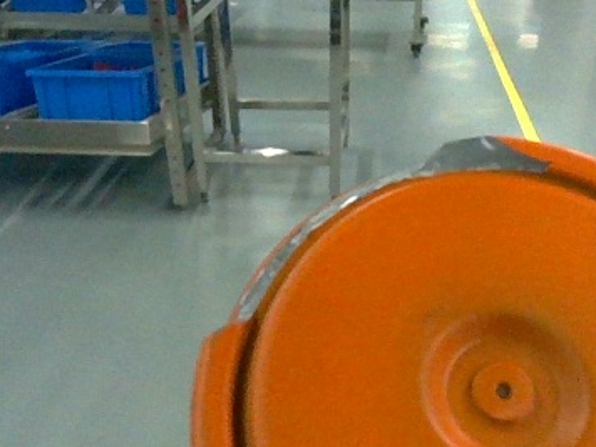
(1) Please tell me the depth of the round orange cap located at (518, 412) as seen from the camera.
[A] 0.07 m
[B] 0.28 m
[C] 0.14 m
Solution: [A]
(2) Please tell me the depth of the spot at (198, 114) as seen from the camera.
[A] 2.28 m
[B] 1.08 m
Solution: [A]
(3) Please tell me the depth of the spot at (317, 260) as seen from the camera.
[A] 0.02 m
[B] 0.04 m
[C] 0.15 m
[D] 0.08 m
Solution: [D]
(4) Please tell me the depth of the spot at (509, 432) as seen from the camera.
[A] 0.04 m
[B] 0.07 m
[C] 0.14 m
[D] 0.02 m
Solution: [B]
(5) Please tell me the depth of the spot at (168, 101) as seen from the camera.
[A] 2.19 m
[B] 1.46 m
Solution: [A]
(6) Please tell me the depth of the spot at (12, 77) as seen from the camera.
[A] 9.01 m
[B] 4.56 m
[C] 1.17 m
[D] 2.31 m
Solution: [D]
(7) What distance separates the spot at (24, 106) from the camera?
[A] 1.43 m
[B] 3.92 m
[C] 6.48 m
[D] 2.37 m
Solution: [D]
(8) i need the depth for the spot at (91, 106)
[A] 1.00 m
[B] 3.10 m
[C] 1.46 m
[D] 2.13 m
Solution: [D]
